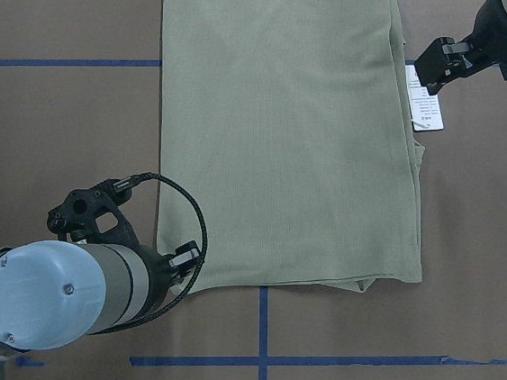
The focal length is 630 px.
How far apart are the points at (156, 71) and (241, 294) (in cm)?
33.4
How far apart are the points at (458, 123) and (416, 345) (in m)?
0.30
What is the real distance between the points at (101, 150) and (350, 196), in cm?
34.2
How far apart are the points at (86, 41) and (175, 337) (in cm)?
43.6
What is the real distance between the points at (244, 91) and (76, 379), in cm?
42.4
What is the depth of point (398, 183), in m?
0.83
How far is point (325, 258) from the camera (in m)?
0.80
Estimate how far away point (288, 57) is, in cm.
90.0
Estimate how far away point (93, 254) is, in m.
0.50
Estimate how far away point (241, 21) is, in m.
0.93
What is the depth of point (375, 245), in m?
0.79
